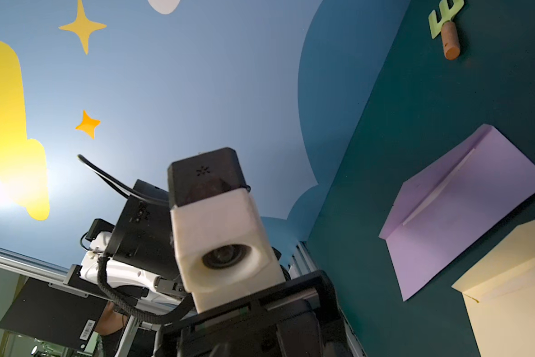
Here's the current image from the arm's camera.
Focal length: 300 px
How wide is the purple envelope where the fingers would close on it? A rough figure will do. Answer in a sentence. I'd say 11cm.
